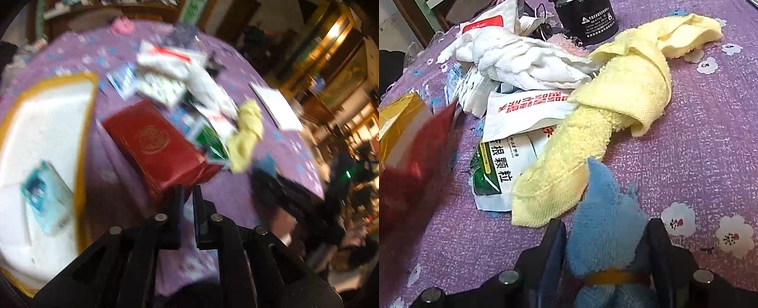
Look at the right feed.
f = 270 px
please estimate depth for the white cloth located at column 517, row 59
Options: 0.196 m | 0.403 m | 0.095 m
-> 0.196 m
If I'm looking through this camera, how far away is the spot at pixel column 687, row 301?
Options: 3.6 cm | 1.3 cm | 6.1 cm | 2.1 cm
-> 6.1 cm
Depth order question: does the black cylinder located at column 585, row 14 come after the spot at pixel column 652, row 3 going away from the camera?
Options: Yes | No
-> No
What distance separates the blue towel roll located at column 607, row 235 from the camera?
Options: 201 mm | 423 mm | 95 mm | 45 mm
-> 95 mm
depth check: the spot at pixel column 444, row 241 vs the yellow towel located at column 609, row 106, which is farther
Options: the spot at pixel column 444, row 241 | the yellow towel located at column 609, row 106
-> the spot at pixel column 444, row 241
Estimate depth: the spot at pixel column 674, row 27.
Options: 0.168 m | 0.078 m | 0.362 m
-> 0.168 m
